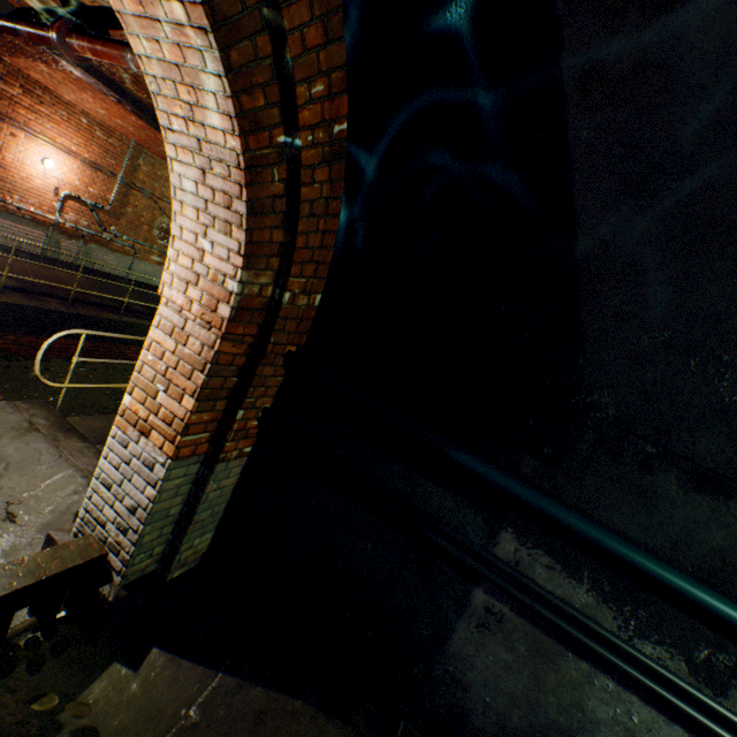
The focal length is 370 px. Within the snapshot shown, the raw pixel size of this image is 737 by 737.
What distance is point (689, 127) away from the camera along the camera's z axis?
1.44 metres

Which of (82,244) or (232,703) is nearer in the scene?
(232,703)

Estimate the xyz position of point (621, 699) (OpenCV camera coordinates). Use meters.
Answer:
(1.48, 1.93, 2.15)

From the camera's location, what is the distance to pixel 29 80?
8.05m

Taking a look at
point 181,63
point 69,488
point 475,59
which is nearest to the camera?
point 475,59

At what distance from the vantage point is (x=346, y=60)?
6.60 feet

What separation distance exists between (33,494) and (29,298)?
716 centimetres

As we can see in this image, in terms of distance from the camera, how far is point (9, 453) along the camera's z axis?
3783 millimetres

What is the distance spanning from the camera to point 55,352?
890 centimetres

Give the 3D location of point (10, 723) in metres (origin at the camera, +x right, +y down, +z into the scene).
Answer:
(-2.11, 2.10, 2.17)

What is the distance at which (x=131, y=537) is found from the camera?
8.93 feet

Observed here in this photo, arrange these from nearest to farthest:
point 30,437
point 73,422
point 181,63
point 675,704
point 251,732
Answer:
point 181,63, point 675,704, point 251,732, point 30,437, point 73,422

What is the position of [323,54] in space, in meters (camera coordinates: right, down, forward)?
(-0.23, -1.61, 1.89)

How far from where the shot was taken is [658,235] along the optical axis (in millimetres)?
1701

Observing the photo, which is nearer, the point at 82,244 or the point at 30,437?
the point at 30,437

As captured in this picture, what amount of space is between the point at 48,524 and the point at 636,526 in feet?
15.0

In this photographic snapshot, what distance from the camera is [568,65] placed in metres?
1.51

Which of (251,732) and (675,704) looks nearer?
(675,704)

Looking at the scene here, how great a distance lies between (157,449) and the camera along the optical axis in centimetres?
266

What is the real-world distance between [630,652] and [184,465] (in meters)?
3.03

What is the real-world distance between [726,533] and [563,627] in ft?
3.30

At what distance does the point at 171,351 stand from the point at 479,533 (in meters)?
2.49

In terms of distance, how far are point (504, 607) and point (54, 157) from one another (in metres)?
12.7
